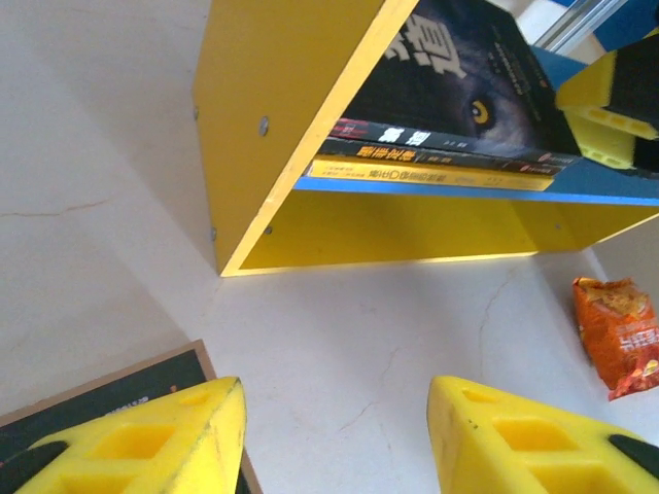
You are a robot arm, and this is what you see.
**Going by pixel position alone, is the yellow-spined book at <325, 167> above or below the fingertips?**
Above

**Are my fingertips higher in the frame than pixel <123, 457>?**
Yes

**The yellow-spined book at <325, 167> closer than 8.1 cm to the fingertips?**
No

